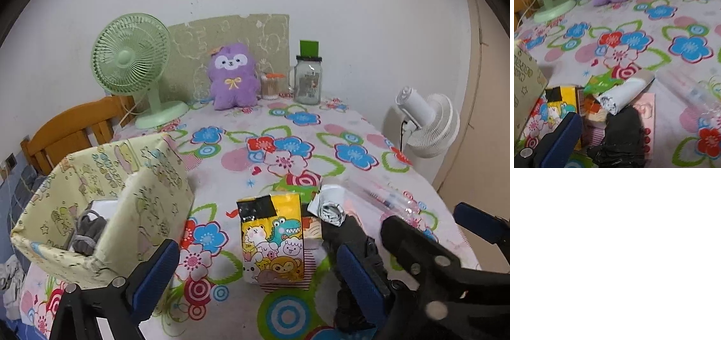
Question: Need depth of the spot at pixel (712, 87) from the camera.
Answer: 9.0 inches

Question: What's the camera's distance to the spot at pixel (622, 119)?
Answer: 7.7 inches

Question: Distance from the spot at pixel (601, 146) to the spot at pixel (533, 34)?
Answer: 18.5 inches

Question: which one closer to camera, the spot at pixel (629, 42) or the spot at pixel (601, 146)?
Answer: the spot at pixel (601, 146)

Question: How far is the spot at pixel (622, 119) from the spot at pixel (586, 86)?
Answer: 3.4 inches

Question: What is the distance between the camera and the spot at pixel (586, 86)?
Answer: 10.1 inches

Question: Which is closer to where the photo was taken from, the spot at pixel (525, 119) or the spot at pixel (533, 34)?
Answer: the spot at pixel (525, 119)

